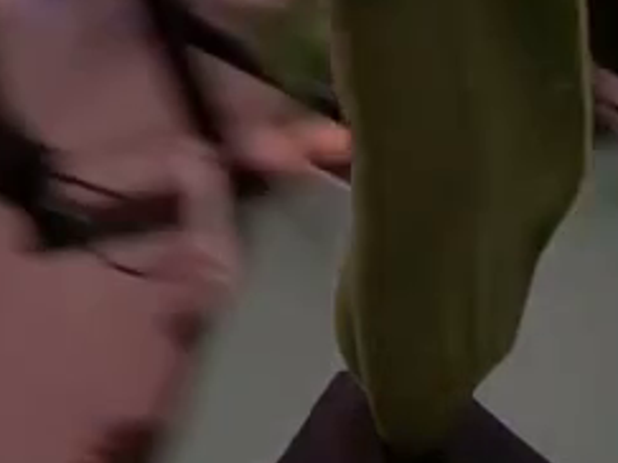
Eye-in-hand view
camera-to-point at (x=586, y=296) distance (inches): 26.2
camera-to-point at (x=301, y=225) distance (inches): 33.8
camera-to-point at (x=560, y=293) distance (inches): 26.7
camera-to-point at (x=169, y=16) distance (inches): 31.6
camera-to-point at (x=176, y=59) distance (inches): 32.6
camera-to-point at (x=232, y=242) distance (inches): 34.5
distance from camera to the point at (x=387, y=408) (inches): 3.3
